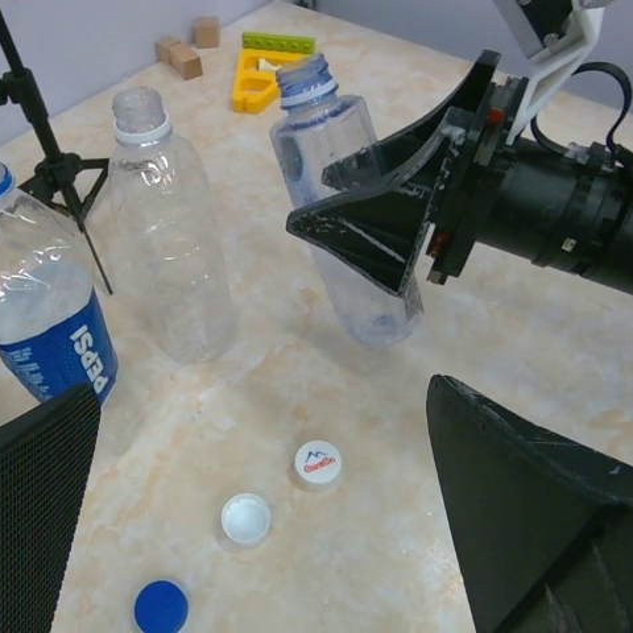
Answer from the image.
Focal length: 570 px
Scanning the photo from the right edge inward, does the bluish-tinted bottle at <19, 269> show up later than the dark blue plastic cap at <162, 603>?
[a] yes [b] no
a

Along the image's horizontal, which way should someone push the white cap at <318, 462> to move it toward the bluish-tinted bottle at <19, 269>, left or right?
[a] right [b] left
b

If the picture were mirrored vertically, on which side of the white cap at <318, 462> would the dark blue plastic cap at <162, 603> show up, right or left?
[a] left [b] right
a

